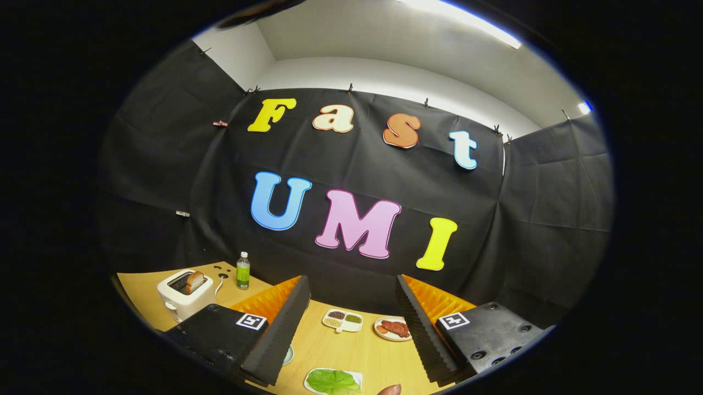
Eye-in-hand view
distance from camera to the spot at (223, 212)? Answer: 862 mm
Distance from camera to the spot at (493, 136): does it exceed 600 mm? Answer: Yes
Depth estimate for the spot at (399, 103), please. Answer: 922 mm
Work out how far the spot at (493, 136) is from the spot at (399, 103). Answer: 706 mm
